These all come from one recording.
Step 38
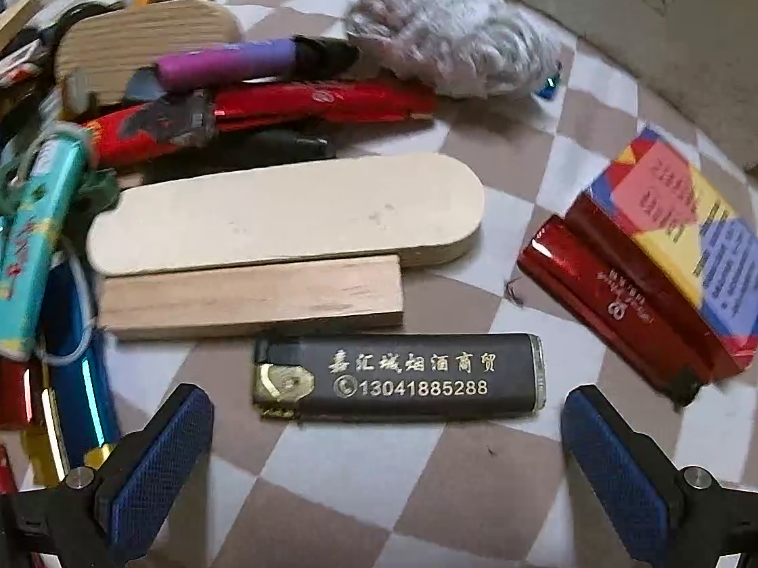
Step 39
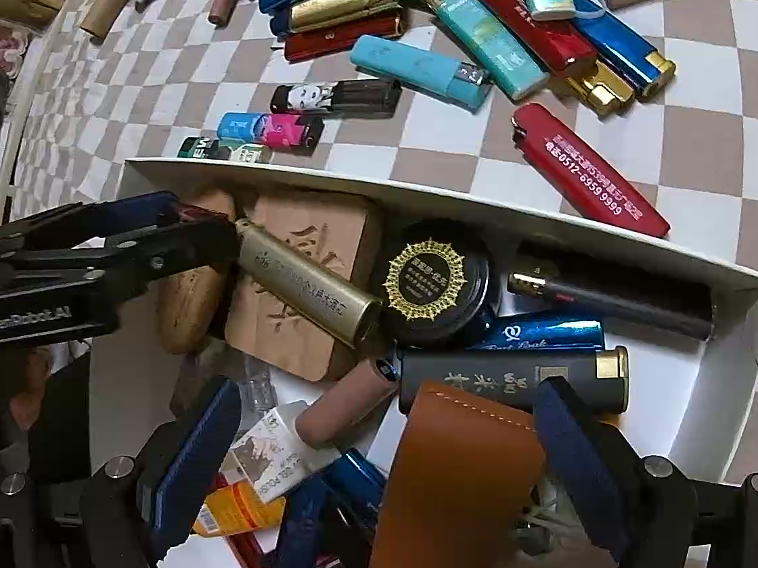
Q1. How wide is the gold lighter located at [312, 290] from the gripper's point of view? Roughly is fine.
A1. 2 cm

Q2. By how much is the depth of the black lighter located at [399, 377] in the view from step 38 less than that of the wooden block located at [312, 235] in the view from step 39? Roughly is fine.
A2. 6 cm

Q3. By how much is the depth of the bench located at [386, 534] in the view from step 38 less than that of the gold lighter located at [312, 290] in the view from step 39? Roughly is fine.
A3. 5 cm

